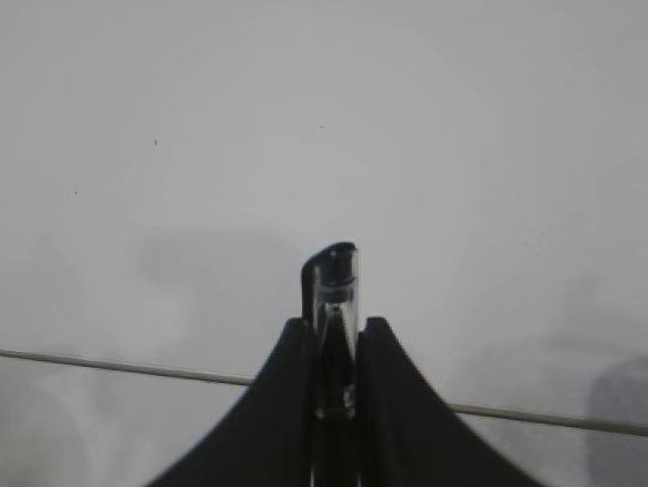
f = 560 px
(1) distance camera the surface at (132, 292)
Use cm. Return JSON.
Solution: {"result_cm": 33.0}
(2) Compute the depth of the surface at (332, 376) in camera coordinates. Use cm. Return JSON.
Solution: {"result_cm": 10.7}
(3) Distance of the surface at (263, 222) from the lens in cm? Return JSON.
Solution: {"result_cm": 35.4}
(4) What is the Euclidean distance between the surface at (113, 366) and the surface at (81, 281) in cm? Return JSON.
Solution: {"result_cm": 6.2}
